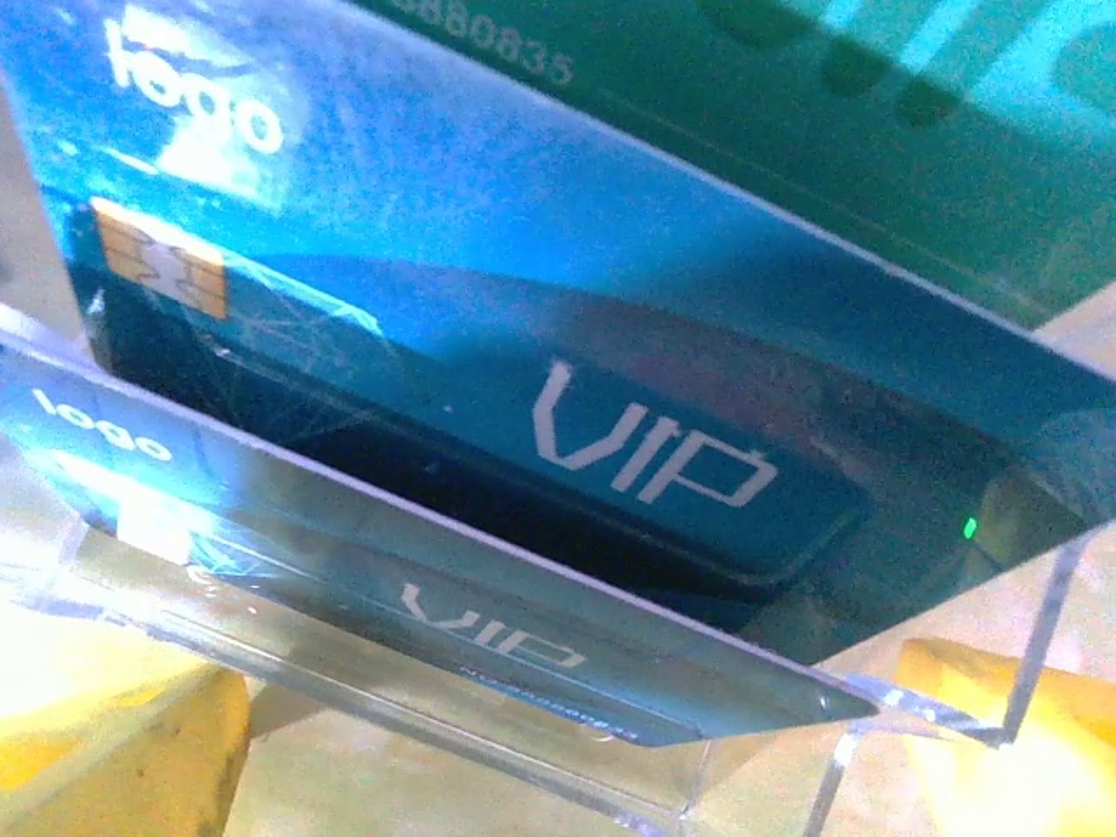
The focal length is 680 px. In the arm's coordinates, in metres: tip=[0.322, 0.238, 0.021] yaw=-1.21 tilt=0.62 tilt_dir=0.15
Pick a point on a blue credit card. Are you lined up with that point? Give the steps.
Blue credit card: pixel (412, 579)
Spot straight below the gripper: (575, 685)
Offset right in the image ≈ -0.021 m
Offset up in the image ≈ 0.016 m
Image right, in the arm's axes = (cos(yaw), sin(yaw)) = (cos(-1.21), sin(-1.21)) = (0.353, -0.936)
Image up, in the arm's axes = (-sin(yaw), cos(yaw)) = (0.936, 0.353)
Move = offset right · image right + offset up · image up = -0.021 · (0.353, -0.936) + 0.016 · (0.936, 0.353) = (0.008, 0.025) m
New position = tip + move = (0.322, 0.238) + (0.008, 0.025) = (0.330, 0.263) m
Distance to move = √(0.008² + 0.025²) = 0.026 m
Lined up (within 0.02 m)? 0.026 ≥ 0.02, so no
